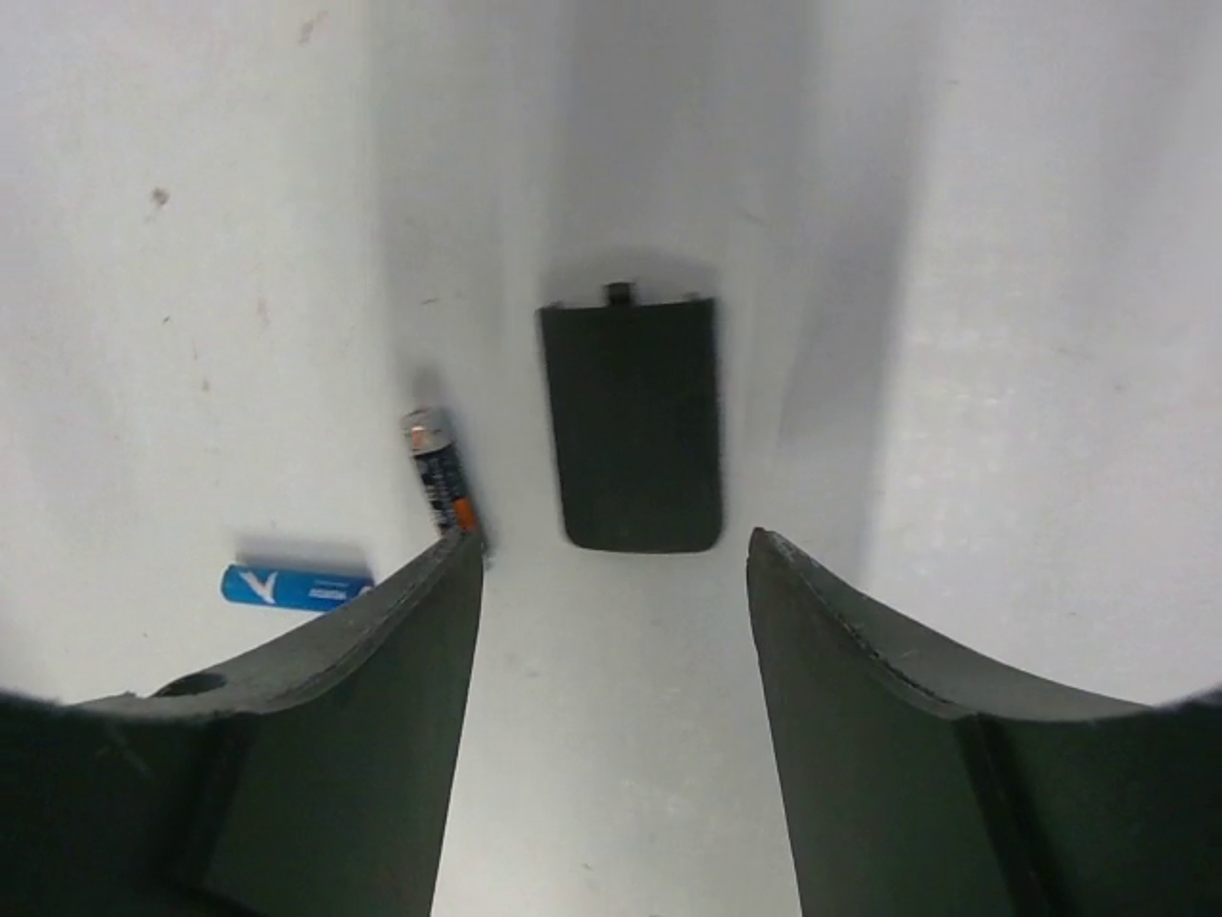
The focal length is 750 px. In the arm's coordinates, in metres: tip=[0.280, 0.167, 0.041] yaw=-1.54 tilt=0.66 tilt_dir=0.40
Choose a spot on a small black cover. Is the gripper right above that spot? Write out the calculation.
Small black cover: at (631, 367)
Going straight down, the gripper lands at: (642, 510)
Error right in the image ≈ -0.002 m
Error up in the image ≈ 0.033 m
Image right, in the arm's axes = (cos(yaw), sin(yaw)) = (cos(-1.54), sin(-1.54)) = (0.031, -1.000)
Image up, in the arm's axes = (-sin(yaw), cos(yaw)) = (1.000, 0.031)
Move = error right × image right + error up × image up = -0.002 × (0.031, -1.000) + 0.033 × (1.000, 0.031) = (0.033, 0.003) m
Goal = tip + move = (0.280, 0.167) + (0.033, 0.003) = (0.313, 0.170) m
Length of the move = √(0.033² + 0.003²) = 0.033 m
Lined up (within 0.02 m)? 0.033 ≥ 0.02, so no
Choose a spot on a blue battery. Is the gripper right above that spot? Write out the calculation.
Blue battery: at (302, 591)
Going straight down, the gripper lands at: (642, 510)
Error right in the image ≈ -0.092 m
Error up in the image ≈ -0.028 m
Image right, in the arm's axes = (cos(yaw), sin(yaw)) = (cos(-1.54), sin(-1.54)) = (0.031, -1.000)
Image up, in the arm's axes = (-sin(yaw), cos(yaw)) = (1.000, 0.031)
Move = error right × image right + error up × image up = -0.092 × (0.031, -1.000) + (-0.028) × (1.000, 0.031) = (-0.031, 0.091) m
Goal = tip + move = (0.280, 0.167) + (-0.031, 0.091) = (0.249, 0.258) m
Length of the move = √((-0.031)² + 0.091²) = 0.096 m
Lined up (within 0.02 m)? 0.096 ≥ 0.02, so no
